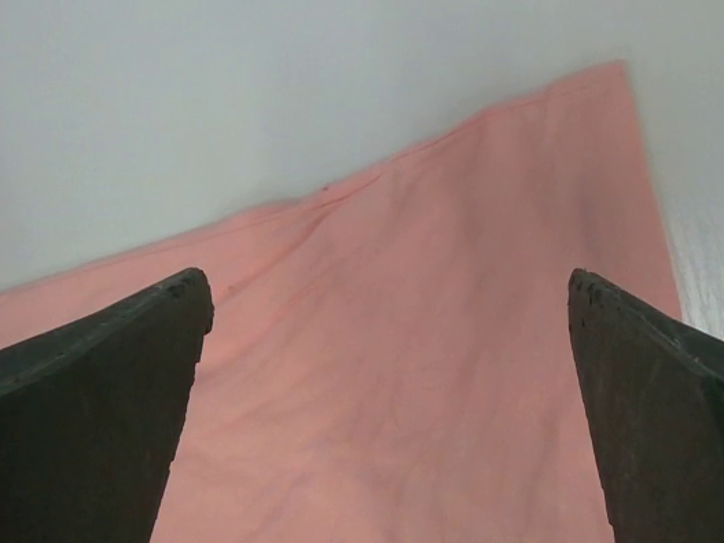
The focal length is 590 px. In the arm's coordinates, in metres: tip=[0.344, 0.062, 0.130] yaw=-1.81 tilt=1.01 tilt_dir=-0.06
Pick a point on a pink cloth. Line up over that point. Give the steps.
Pink cloth: pixel (385, 424)
Going straight down, the gripper lands at: (470, 282)
Gap right in the image ~ -0.039 m
Gap up in the image ~ -0.062 m
Image right, in the arm's axes = (cos(yaw), sin(yaw)) = (cos(-1.81), sin(-1.81)) = (-0.237, -0.972)
Image up, in the arm's axes = (-sin(yaw), cos(yaw)) = (0.972, -0.237)
Move = gap right * image right + gap up * image up = -0.039 * (-0.237, -0.972) + (-0.062) * (0.972, -0.237) = (-0.051, 0.053) m
New position = tip + move = (0.344, 0.062) + (-0.051, 0.053) = (0.293, 0.115) m
Length of the move = sqrt((-0.051)**2 + 0.053**2) = 0.074 m
Already lined up (within 0.02 m)? 0.074 >= 0.02, so no
